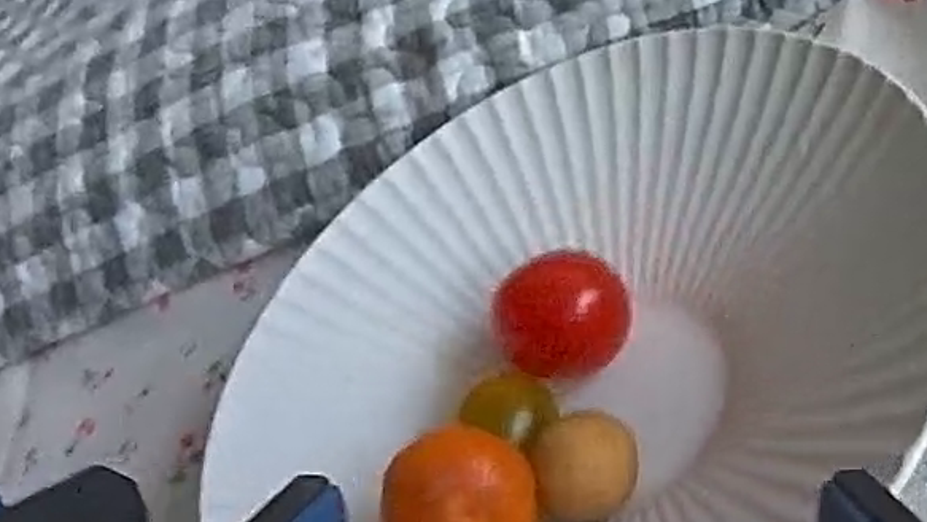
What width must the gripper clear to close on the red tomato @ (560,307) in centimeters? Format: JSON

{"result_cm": 3.6}

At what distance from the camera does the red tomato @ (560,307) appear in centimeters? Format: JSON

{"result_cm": 30.2}

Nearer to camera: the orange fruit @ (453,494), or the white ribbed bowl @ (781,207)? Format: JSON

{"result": "orange fruit"}

